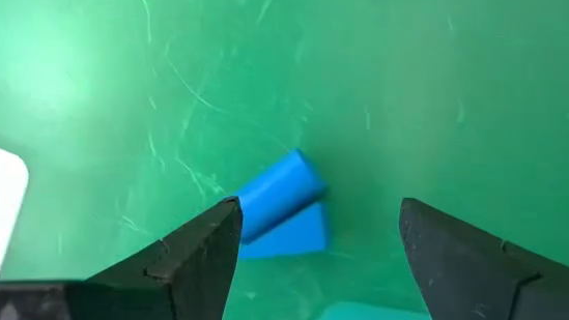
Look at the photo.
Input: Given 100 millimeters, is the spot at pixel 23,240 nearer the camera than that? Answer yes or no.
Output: No
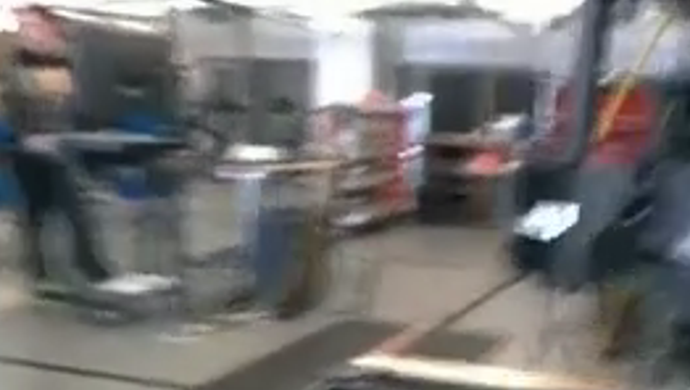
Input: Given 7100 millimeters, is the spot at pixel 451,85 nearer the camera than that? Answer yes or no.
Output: Yes
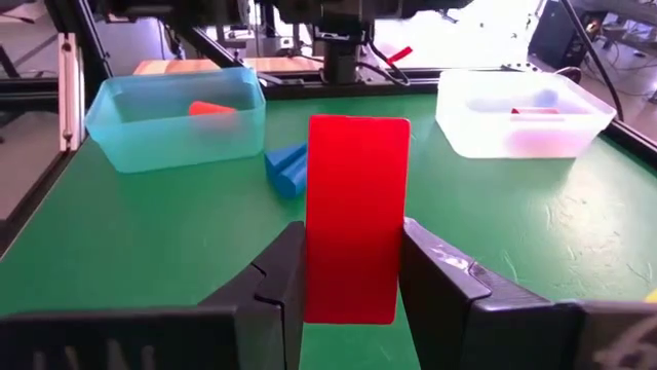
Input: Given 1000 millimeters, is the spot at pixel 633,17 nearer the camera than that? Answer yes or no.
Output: No
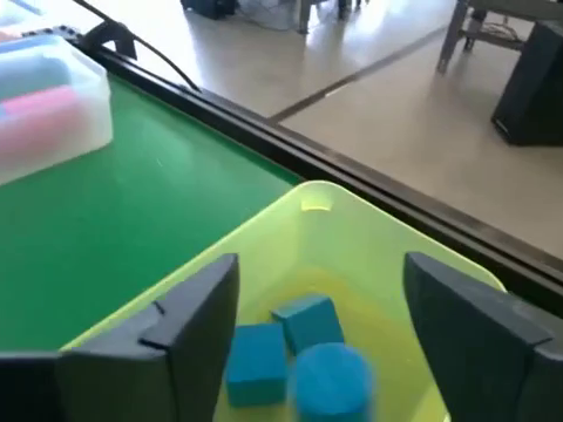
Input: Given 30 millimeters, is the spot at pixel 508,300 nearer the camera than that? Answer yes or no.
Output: No
